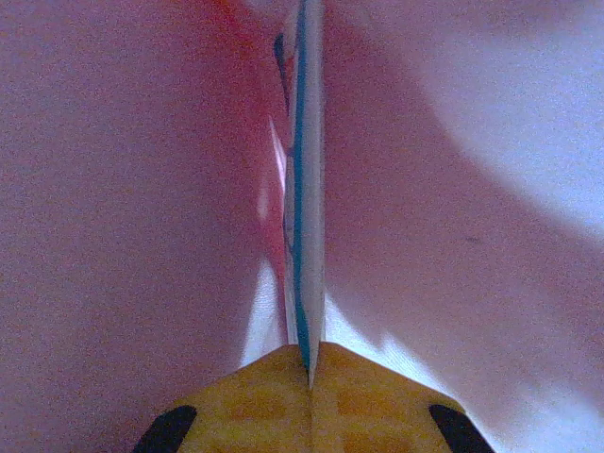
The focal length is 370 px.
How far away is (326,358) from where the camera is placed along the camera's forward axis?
82 millimetres

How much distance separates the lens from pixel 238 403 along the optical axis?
6.9cm

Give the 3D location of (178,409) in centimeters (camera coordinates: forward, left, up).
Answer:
(6.4, 2.1, -3.1)

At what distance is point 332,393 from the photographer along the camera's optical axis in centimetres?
6.8

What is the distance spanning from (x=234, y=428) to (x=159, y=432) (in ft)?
0.037

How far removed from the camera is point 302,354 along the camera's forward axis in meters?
0.084

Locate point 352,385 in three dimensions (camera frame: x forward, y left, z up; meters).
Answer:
(0.071, -0.010, -0.030)

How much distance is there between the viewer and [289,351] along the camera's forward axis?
86 mm

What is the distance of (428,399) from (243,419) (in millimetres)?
32

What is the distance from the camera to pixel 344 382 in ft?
0.235

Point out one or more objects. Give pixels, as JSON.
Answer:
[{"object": "thin blue-and-white card", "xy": [302, 189]}]

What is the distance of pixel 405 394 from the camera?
68 millimetres

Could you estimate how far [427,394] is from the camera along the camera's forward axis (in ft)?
0.219
